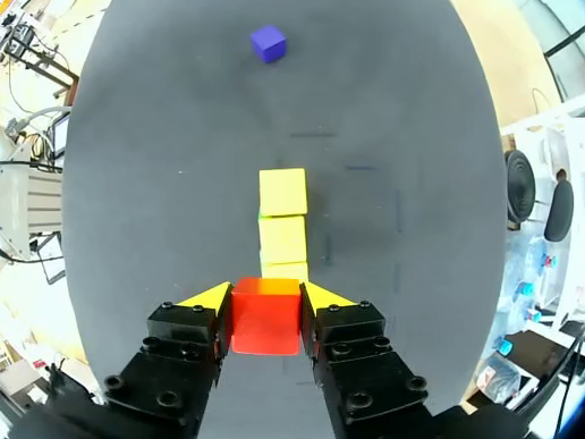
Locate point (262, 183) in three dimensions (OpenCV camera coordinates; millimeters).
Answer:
(-19, -24, 154)

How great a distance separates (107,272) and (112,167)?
141 mm

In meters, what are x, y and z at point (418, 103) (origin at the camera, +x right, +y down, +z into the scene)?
(0.162, -0.140, 0.245)

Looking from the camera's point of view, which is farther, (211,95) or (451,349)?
(451,349)

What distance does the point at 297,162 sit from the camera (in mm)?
244

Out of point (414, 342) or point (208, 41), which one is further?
point (414, 342)

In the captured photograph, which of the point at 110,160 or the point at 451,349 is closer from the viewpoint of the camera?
the point at 110,160

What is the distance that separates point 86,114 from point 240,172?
0.268 meters

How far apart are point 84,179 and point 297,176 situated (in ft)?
0.985

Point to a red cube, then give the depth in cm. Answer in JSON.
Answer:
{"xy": [265, 319], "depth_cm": 9.6}

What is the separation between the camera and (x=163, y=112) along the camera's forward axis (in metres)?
0.235

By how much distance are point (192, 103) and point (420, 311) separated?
37.5 centimetres

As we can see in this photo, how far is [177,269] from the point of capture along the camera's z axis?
9.66 inches

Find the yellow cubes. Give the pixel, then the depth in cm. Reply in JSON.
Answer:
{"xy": [285, 212], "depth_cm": 15.6}

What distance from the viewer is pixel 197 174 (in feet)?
0.790

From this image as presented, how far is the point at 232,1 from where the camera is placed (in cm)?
22.7

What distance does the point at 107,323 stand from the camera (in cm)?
24.7

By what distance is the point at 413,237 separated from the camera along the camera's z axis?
25.3cm

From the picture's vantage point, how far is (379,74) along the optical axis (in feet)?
0.791
